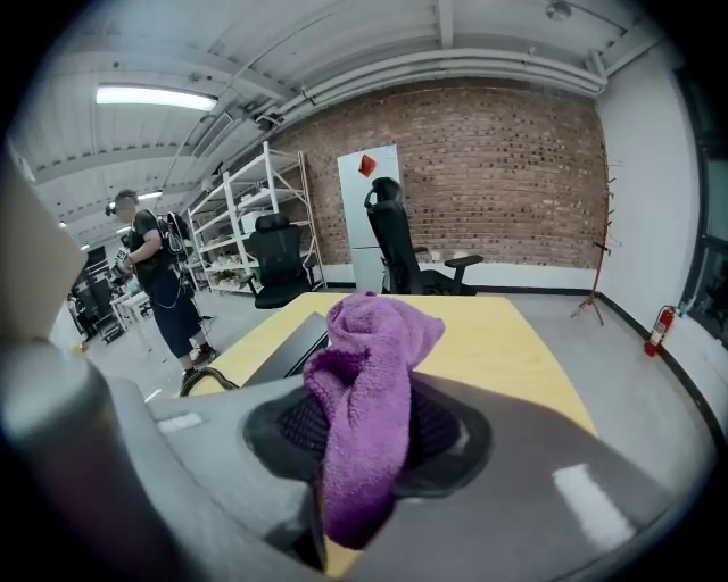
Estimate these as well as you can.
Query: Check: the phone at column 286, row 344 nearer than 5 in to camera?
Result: No.
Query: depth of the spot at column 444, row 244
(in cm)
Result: Looks like 178.1 cm.
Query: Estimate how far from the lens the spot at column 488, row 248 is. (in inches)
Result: Its depth is about 63.1 in.
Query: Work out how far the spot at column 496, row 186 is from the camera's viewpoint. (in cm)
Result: About 133.8 cm.
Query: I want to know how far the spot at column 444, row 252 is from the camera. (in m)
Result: The spot at column 444, row 252 sits about 1.814 m away.
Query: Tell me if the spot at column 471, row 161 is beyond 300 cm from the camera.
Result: No.
